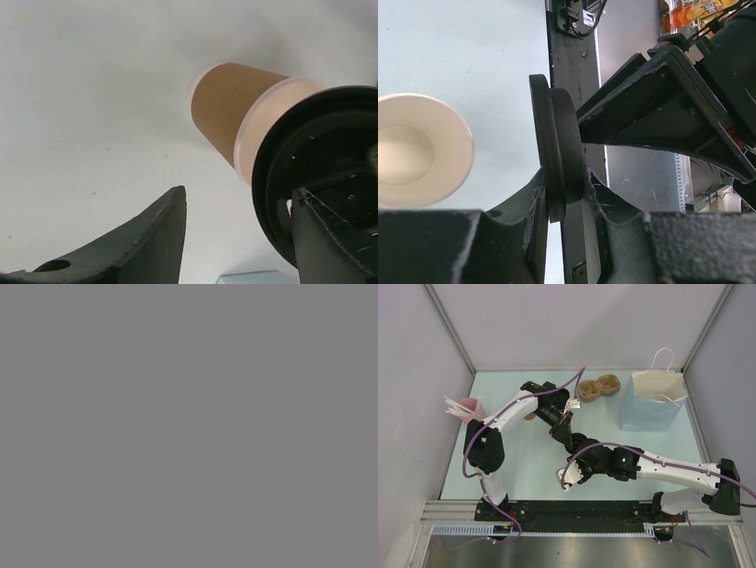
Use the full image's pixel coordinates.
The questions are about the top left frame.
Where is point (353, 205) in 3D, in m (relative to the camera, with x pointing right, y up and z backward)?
(0.067, -0.026, -0.147)

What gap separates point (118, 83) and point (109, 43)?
2.9cm

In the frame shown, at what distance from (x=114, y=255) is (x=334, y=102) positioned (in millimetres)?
107

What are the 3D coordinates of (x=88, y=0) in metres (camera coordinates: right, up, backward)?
(-0.062, 0.089, -0.248)

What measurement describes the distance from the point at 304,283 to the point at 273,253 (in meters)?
0.384

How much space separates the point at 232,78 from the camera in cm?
27.3

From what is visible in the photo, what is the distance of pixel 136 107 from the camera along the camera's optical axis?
296mm

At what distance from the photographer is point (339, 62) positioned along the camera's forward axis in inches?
15.12

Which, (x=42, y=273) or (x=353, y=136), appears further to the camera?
(x=353, y=136)

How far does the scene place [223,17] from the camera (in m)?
0.297

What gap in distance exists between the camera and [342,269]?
7.1 centimetres

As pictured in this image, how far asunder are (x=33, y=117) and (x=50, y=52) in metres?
0.045

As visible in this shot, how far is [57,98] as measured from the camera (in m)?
0.265

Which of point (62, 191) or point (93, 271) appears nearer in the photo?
point (93, 271)

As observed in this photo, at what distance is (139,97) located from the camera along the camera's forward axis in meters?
0.293

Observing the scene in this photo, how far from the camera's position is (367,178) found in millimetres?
143

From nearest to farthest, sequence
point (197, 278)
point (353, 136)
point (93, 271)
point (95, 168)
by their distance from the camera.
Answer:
point (93, 271) → point (353, 136) → point (95, 168) → point (197, 278)
